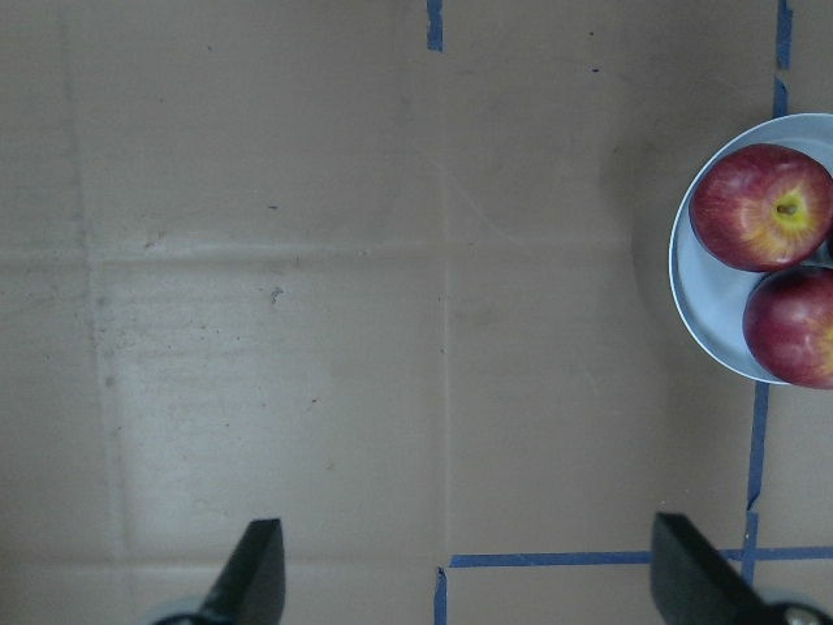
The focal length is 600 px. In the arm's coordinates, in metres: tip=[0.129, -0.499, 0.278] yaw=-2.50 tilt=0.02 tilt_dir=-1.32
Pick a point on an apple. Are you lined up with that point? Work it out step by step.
Apple: pixel (762, 205)
Where the gripper would land: (435, 362)
Error right in the image ~ 0.191 m
Error up in the image ~ 0.101 m
Image right, in the arm's axes = (cos(yaw), sin(yaw)) = (cos(-2.50), sin(-2.50)) = (-0.801, -0.598)
Image up, in the arm's axes = (-sin(yaw), cos(yaw)) = (0.598, -0.801)
Move = error right * image right + error up * image up = 0.191 * (-0.801, -0.598) + 0.101 * (0.598, -0.801) = (-0.093, -0.195) m
Goal = tip + move = (0.129, -0.499) + (-0.093, -0.195) = (0.036, -0.694) m
Distance to move = sqrt((-0.093)**2 + (-0.195)**2) = 0.216 m
Lined up (within 0.02 m)? 0.216 >= 0.02, so no
